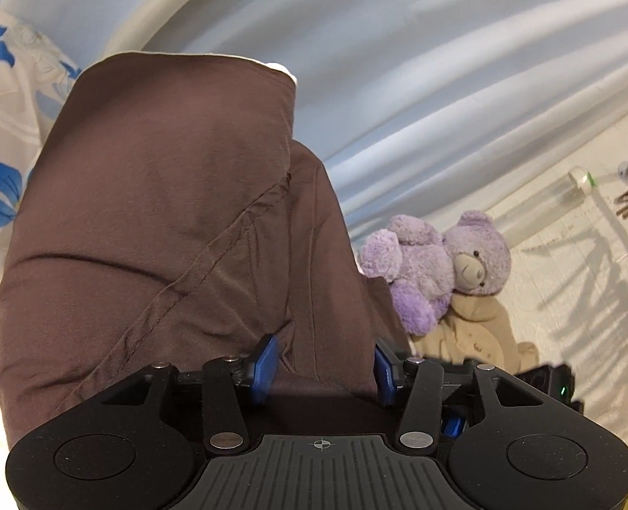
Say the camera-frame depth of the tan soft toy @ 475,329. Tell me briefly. Around 63.9 cm.
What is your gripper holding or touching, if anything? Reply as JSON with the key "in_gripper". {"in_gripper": "dark brown fabric"}
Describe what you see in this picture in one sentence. A black gripper with blue inner pads is at a large piece of dark brown fabric, with a purple teddy bear, a tan soft item and pale blue-white draped cloth behind it.
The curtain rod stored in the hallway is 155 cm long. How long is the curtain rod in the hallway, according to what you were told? 155 cm
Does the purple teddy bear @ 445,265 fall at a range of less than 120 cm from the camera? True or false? True.
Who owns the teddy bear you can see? I can't tell from the picture who owns the teddy bear.
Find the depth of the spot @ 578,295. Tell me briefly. Somewhere near 59.5 cm.
